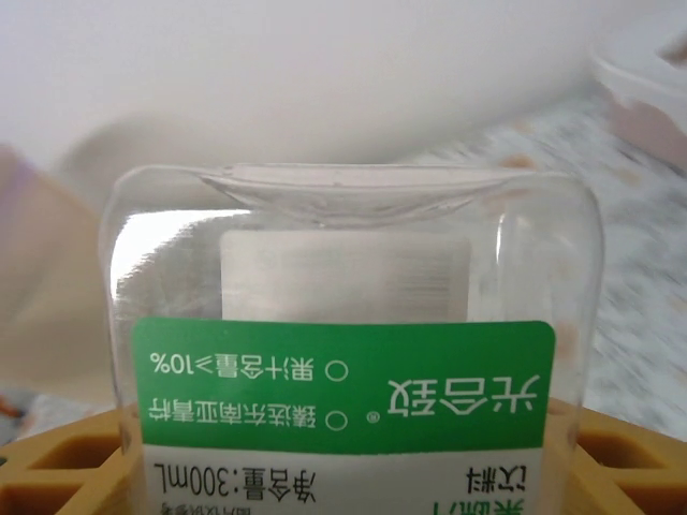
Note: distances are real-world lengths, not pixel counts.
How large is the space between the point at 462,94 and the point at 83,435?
0.558 meters

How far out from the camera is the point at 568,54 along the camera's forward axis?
1.571ft

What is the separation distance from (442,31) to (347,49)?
11.3 centimetres

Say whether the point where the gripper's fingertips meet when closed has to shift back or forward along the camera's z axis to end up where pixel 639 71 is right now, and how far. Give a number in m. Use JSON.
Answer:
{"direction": "forward", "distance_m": 0.248}

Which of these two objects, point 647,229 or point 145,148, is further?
point 145,148

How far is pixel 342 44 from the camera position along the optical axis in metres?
0.503

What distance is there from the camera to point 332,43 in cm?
50.3

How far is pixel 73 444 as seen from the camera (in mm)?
71

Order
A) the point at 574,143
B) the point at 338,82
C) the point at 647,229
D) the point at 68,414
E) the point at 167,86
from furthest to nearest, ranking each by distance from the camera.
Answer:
the point at 68,414 → the point at 167,86 → the point at 338,82 → the point at 574,143 → the point at 647,229

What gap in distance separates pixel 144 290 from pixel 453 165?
50.1cm

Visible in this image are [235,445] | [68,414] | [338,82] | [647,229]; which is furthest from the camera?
[68,414]

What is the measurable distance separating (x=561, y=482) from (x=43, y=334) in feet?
1.838

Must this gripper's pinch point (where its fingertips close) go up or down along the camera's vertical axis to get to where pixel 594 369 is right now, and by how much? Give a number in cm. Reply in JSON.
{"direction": "down", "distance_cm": 5.2}

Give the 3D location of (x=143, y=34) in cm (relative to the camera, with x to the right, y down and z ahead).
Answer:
(-25.2, -27.8, 52.4)

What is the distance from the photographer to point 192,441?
0.176ft

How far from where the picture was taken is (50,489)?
5.8 cm

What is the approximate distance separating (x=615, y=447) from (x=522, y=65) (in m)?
0.525

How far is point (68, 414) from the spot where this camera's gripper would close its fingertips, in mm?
754

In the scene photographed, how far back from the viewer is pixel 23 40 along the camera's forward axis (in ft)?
1.821

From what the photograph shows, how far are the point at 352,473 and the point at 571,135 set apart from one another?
1.594 ft

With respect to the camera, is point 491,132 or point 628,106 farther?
point 491,132

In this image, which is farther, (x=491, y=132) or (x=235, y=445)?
(x=491, y=132)

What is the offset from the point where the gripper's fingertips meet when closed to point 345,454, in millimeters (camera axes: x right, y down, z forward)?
(-1, -9, -41)

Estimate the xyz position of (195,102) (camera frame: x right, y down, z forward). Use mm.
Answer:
(-212, -220, 599)

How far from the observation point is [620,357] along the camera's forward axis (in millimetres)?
313

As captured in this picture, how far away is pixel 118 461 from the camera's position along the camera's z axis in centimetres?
6.4

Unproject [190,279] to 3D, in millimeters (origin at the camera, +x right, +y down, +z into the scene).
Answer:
(-19, 3, 53)
